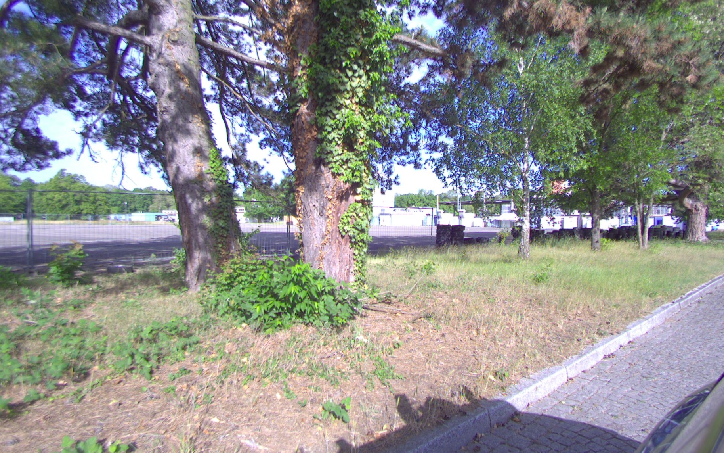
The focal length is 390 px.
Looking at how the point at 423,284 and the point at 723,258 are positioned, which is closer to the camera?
the point at 423,284

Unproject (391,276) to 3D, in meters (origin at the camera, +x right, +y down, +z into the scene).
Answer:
(0.57, 0.94, 7.73)

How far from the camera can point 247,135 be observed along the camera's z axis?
11.9 m

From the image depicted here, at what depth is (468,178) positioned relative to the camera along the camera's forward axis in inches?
531

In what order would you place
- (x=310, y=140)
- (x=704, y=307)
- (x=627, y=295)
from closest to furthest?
(x=310, y=140), (x=627, y=295), (x=704, y=307)

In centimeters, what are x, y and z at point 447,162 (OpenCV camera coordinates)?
(280, -203, 1288)

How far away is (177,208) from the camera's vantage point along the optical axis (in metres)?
5.74

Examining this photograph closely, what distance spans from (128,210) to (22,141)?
291cm

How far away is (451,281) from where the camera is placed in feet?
23.8

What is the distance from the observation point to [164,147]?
583 centimetres

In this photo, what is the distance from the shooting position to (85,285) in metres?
6.27

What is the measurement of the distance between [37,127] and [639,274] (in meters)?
14.3

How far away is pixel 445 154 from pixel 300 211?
885 centimetres

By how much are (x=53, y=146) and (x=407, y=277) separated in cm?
936

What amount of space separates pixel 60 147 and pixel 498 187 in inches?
586

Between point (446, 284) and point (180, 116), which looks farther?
point (446, 284)

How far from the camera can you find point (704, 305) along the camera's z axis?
7.74 m

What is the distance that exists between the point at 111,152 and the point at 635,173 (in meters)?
19.2

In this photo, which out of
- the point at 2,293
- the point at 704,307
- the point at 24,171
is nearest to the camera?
the point at 2,293

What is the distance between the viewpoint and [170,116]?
584cm

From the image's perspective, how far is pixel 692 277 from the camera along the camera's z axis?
9.63 metres

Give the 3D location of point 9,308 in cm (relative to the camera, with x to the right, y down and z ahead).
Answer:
(-434, 96, 482)

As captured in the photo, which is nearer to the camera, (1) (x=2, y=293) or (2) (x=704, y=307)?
(1) (x=2, y=293)
